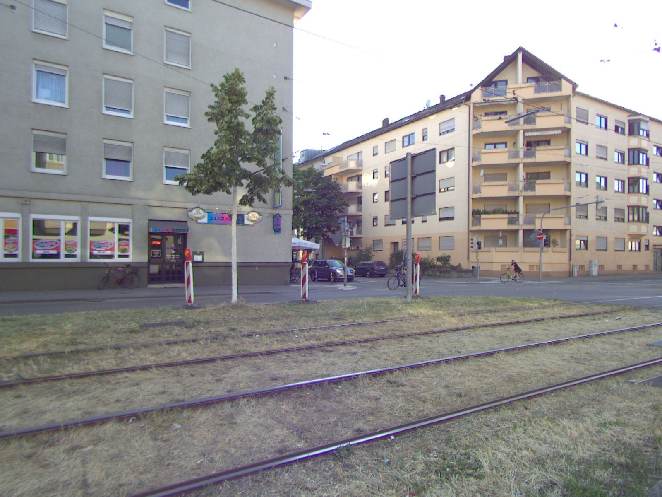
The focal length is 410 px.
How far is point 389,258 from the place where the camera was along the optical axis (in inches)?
1661

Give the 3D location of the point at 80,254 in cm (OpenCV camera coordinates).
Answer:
(-1061, 23, 1710)

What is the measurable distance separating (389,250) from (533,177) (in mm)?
14844

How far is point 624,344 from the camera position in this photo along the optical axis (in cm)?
664

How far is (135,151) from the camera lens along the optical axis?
18247mm

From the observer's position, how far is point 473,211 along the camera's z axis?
3657 centimetres

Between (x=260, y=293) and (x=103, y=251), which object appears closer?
(x=260, y=293)

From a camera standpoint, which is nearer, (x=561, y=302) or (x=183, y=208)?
(x=561, y=302)

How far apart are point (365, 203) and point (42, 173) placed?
38447 millimetres

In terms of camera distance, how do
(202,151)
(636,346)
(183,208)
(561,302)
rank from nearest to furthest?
(636,346), (202,151), (561,302), (183,208)

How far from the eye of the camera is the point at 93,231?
17492 millimetres

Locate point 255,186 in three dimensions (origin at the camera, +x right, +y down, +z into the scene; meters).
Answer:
(-1.75, -1.37, 9.35)

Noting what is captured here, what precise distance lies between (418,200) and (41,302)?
1195 cm

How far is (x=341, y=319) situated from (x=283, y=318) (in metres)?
1.22

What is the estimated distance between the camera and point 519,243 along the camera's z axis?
122 feet

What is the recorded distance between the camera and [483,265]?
120 feet

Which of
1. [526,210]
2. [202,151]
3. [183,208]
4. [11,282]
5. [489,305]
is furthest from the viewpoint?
[526,210]

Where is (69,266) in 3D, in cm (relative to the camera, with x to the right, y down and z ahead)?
(-1096, 71, 1693)

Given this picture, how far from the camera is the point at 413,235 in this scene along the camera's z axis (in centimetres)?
4396

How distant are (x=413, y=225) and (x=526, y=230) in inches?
460

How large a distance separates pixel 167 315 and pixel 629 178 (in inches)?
1872

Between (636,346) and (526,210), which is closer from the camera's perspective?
(636,346)

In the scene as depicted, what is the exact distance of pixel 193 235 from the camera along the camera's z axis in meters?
19.6
